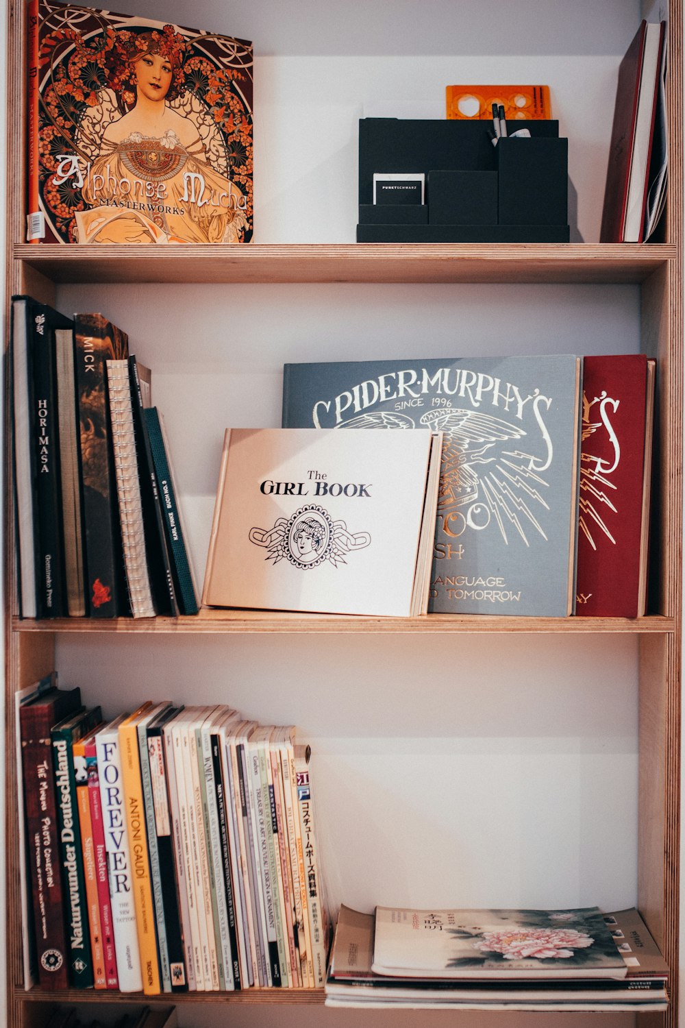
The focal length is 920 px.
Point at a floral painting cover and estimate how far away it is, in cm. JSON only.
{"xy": [495, 944], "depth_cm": 100.7}
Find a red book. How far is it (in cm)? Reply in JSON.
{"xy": [44, 832], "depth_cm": 97.9}
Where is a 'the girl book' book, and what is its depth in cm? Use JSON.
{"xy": [324, 521], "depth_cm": 99.9}
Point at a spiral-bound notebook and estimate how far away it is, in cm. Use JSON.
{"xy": [129, 489], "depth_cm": 94.2}
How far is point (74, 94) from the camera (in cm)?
98.9
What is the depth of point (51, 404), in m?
0.94
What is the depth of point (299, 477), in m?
1.01
